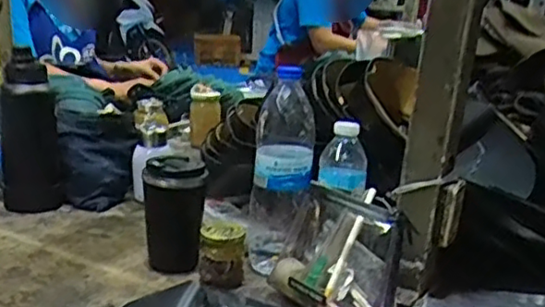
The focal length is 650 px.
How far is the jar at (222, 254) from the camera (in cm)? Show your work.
Edges: (221, 219), (221, 289)
Real span ≈ 9.0 cm
Span in the image = 289 - 219 = 70 px
Distance from the camera = focal length * real span / span in the image = 650 * 9.0 / 70 = 83.6 cm
